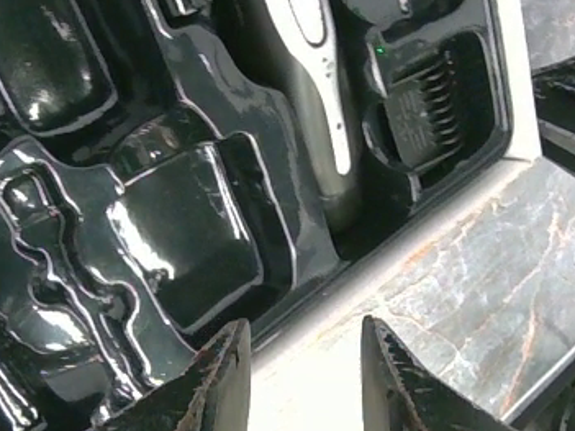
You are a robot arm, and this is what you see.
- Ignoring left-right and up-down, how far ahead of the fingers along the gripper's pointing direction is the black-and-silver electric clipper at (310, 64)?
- 10.9 cm
